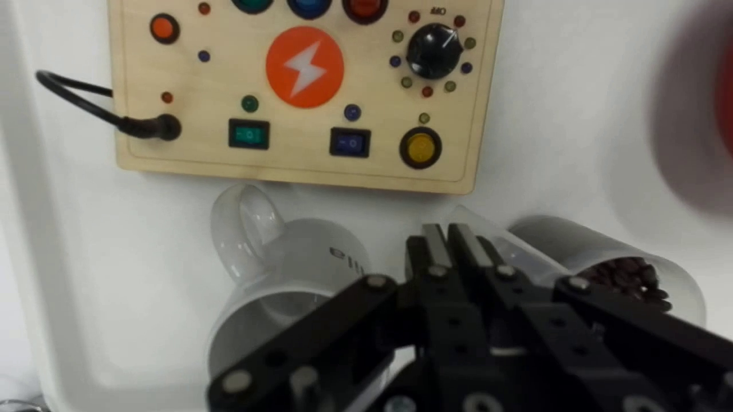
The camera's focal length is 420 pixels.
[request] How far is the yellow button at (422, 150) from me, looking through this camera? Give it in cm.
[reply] 22.7 centimeters.
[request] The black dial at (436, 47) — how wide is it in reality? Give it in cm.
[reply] 2.5 centimeters.
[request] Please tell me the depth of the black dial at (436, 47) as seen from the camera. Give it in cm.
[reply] 19.9 centimeters.
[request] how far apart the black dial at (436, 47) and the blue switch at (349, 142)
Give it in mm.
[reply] 64 millimeters.
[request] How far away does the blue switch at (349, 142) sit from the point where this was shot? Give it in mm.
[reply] 223 millimeters.
